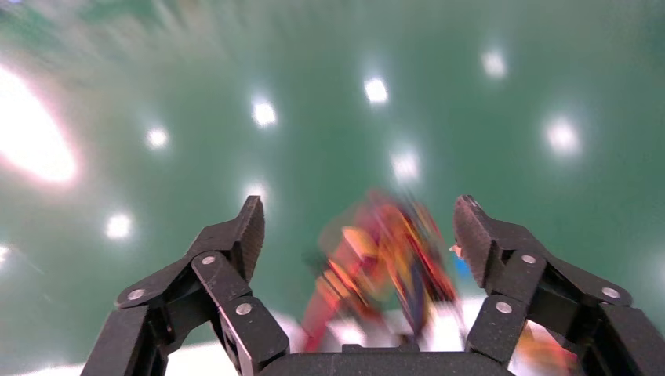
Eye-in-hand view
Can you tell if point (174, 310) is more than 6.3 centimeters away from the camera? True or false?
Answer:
True.
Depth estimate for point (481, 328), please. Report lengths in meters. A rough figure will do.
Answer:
Around 0.08 meters.
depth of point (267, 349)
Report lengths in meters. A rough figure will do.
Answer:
Around 0.07 meters.
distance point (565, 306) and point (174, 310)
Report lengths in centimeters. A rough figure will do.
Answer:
Around 11 centimeters.
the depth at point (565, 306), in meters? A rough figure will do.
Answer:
Around 0.09 meters.
